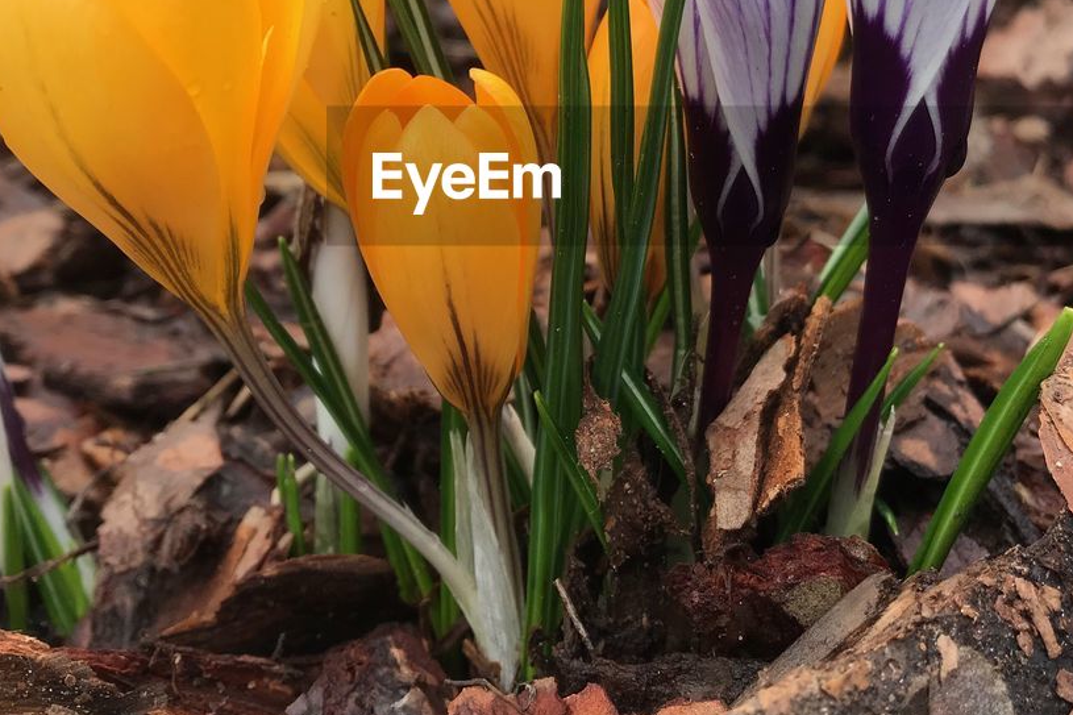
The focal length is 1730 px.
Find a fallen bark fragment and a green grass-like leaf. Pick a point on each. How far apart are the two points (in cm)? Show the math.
Fallen bark fragment: pixel (769, 591), depth: about 16.5 cm
Green grass-like leaf: pixel (651, 146), depth: about 15.7 cm
Difference in the image plane: about 4.4 cm
Depth difference = 16.5 - 15.7 = 0.8 cm
Total distance = sqrt(difference in the image plane^2 + depth difference^2) = sqrt(4.4^2 + 0.8^2) = 4.5 cm
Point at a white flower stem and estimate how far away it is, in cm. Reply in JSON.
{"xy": [349, 348], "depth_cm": 18.4}
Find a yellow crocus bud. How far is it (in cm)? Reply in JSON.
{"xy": [134, 54], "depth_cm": 13.3}
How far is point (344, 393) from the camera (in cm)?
18.1
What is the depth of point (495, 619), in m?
0.17
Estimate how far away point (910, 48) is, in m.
0.15
